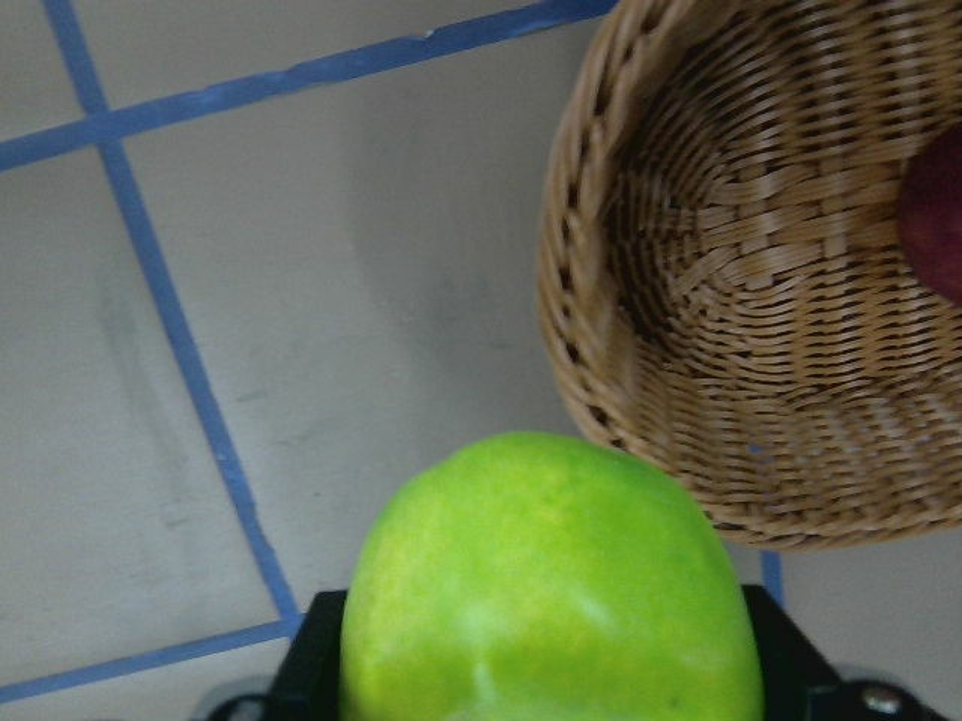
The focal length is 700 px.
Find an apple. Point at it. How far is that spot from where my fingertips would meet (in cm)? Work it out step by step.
Where the fingertips would meet: at (535, 612), depth ≈ 16.0 cm
Apple: at (543, 579), depth ≈ 10.6 cm
Ahead = object depth - fingertip depth = 10.6 - 16.0 = -5.4 cm
Right of the fingertips ≈ -0.3 cm
Down from the fingertips ≈ -2.5 cm
Total distance = √(ahead² + right² + down²) = √((-5.4)² + (-0.3)² + (-2.5)²) = 6.0 cm
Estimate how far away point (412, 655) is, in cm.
10.8
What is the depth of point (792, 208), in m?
0.29
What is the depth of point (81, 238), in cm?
27.6
